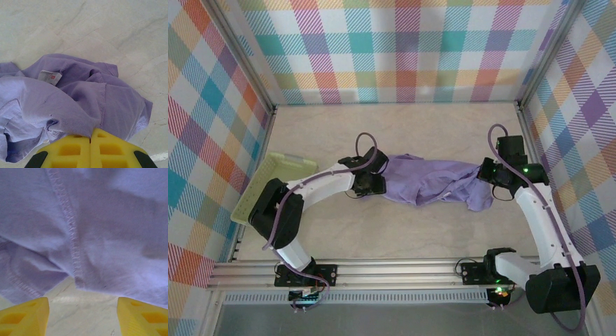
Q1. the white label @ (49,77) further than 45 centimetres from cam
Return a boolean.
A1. False

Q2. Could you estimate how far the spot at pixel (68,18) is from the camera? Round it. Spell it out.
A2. Thirty centimetres.

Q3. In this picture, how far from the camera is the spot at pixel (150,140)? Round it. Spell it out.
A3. Twenty-four centimetres.

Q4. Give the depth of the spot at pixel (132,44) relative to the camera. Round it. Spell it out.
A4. Twenty-six centimetres.

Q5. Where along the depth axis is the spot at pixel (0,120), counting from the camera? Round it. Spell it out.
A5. Twenty-four centimetres.

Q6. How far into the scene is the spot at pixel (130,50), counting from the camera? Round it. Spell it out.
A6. Twenty-six centimetres.

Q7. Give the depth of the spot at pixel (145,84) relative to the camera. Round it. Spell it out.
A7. Twenty-five centimetres.

